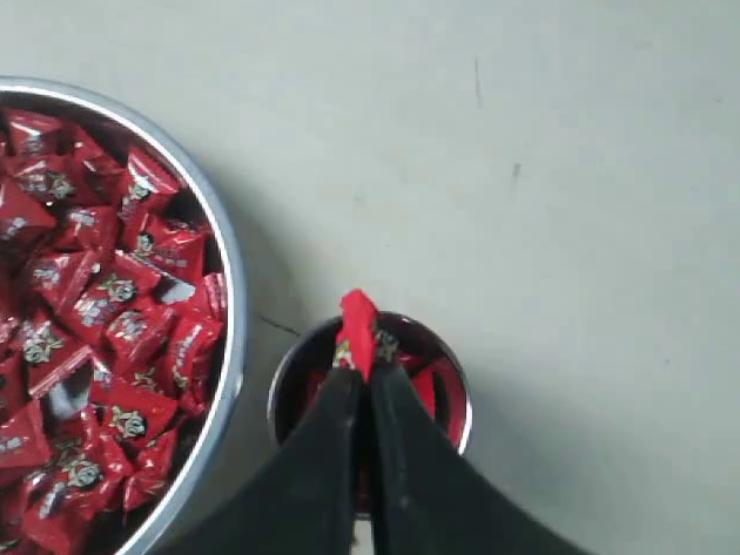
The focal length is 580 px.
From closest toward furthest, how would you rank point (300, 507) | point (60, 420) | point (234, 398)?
point (300, 507) → point (234, 398) → point (60, 420)

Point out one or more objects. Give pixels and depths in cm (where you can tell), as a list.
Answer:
- steel bowl (224,249): 23.9 cm
- small steel cup (458,403)

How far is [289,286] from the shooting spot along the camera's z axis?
0.906 ft

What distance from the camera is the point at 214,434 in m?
0.221

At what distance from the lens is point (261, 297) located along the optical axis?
0.274 m

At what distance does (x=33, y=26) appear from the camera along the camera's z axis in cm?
30.7

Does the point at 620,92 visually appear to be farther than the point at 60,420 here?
Yes

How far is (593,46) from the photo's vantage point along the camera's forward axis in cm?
31.4

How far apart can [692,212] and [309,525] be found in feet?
0.944

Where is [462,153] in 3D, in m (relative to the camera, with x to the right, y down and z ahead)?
(0.048, -0.064, 0.296)

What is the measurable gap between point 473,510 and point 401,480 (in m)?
0.011

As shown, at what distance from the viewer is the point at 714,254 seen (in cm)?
28.7

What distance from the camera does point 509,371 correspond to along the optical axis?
269 mm

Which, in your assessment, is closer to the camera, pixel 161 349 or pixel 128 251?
pixel 161 349

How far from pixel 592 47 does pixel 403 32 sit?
0.340 ft

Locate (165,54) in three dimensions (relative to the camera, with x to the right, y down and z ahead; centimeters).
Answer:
(-10.9, -11.9, 30.5)

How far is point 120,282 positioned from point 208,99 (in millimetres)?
107

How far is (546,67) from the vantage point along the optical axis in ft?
1.018
